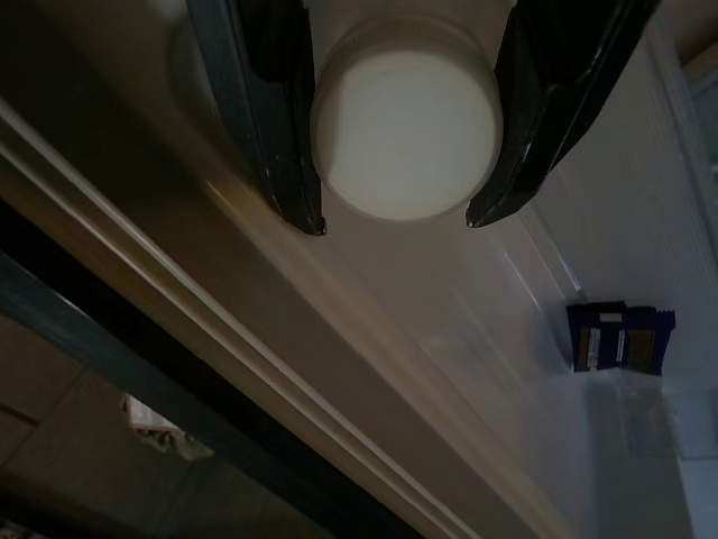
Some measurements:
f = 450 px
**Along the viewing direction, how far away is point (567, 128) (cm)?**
about 7.5 centimeters

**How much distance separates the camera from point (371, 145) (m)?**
about 0.082 meters

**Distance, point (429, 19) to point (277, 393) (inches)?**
about 3.3 inches

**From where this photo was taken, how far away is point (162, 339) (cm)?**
about 9.0 centimeters

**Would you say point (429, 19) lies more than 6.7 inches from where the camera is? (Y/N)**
N

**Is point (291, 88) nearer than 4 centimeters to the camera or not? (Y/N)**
N

